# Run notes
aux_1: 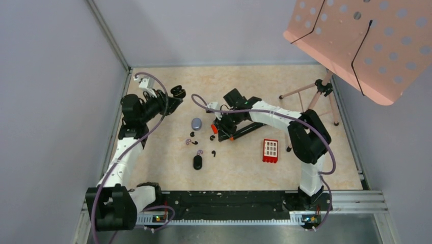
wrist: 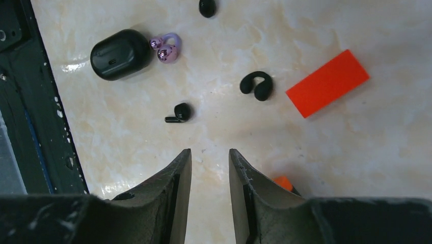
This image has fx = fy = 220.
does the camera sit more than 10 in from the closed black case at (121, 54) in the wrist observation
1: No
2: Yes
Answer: 1
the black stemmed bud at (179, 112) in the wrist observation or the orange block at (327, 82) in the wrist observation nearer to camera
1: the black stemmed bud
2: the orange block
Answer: 2
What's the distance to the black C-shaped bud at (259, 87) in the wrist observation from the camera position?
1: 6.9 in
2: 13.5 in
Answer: 1
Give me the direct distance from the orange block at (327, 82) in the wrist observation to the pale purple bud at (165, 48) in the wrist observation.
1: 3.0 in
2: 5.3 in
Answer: 2
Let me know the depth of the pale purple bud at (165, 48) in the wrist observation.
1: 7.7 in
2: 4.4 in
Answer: 1
